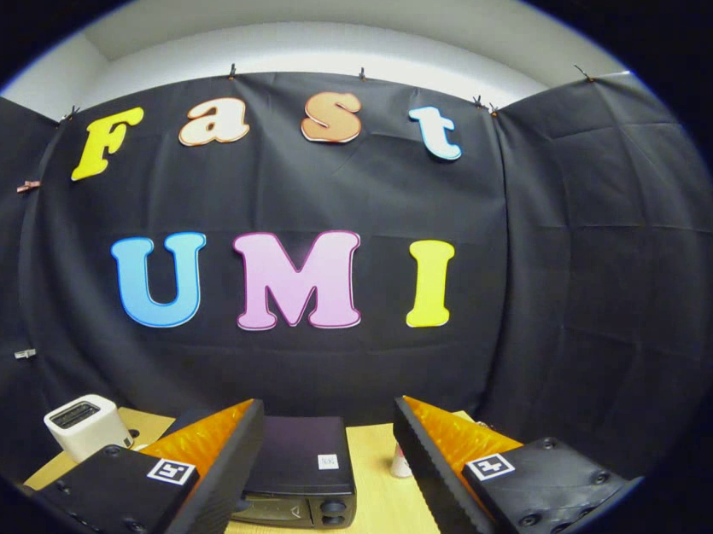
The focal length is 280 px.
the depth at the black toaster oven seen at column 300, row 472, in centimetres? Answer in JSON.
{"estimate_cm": 27.9}
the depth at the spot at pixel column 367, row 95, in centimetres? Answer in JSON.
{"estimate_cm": 84.0}
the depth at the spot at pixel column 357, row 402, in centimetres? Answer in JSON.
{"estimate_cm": 80.4}
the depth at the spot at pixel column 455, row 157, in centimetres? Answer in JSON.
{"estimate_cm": 90.7}
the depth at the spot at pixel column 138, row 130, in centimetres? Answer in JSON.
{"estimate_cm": 65.6}
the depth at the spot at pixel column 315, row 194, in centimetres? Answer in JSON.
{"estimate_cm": 79.3}
